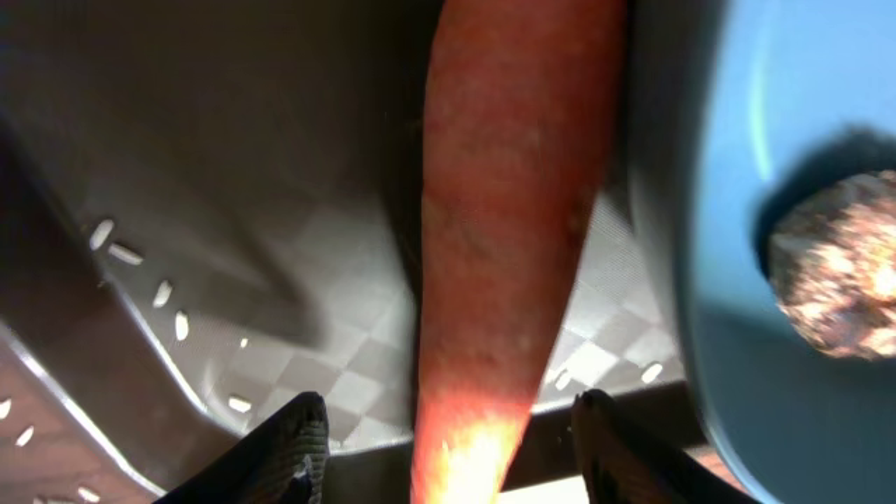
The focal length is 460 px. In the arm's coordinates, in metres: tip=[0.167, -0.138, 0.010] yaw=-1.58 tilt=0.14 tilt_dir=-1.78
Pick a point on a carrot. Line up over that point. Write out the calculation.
Carrot: at (527, 53)
Where the gripper would land: (447, 413)
Gap right in the picture ~ 0.010 m
Gap up in the picture ~ 0.070 m
Picture right, in the arm's axes = (cos(yaw), sin(yaw)) = (cos(-1.58), sin(-1.58)) = (-0.009, -1.000)
Picture up, in the arm's axes = (-sin(yaw), cos(yaw)) = (1.000, -0.009)
Move = gap right * picture right + gap up * picture up = 0.010 * (-0.009, -1.000) + 0.070 * (1.000, -0.009) = (0.070, -0.011) m
New position = tip + move = (0.167, -0.138) + (0.070, -0.011) = (0.237, -0.149) m
Distance to move = sqrt(0.070**2 + (-0.011)**2) = 0.071 m
Lined up already (within 0.02 m)? 0.071 >= 0.02, so no
